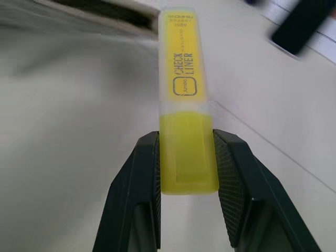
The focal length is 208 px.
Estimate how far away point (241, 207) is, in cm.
6.3
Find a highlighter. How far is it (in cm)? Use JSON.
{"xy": [186, 132], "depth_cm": 9.1}
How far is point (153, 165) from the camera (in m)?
0.069
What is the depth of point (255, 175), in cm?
6.4
